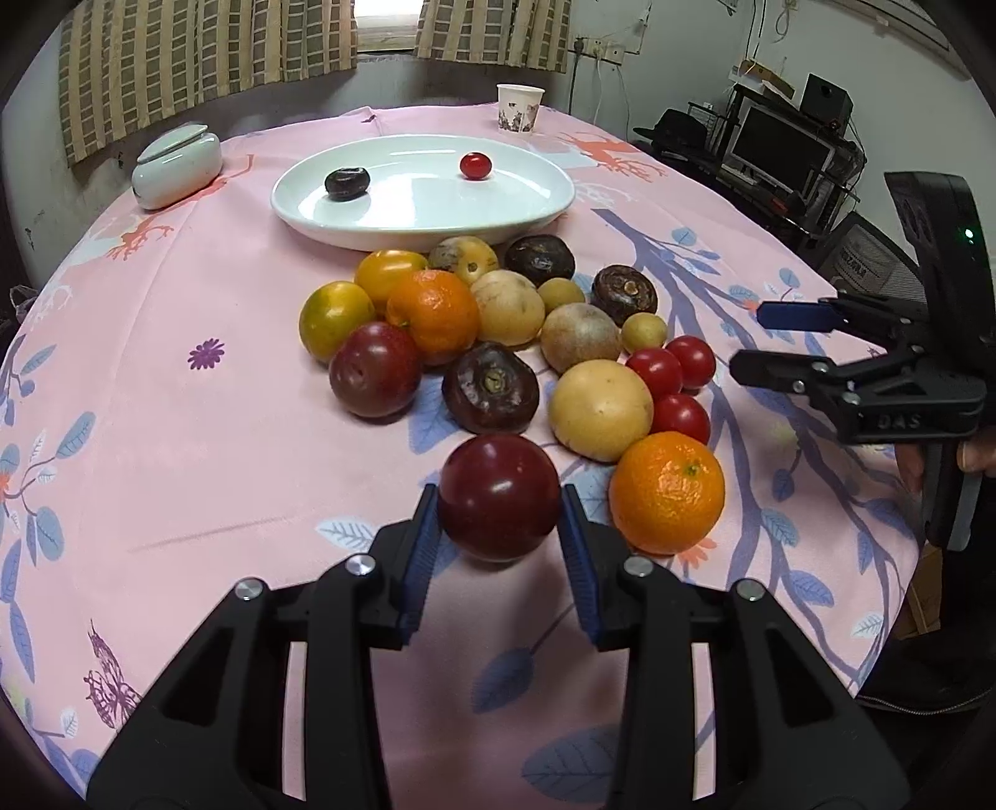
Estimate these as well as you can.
If this scene were split into depth-ordered layers for compositing, would the layer for the dark brown fruit seen at (489, 389) sit below the layer for the dark purple round fruit seen at (499, 485)?
Yes
Which statement about distance from the camera is false: the dark purple round fruit seen at (499, 485) is nearer or the dark brown fruit seen at (489, 389) is nearer?
The dark brown fruit is nearer
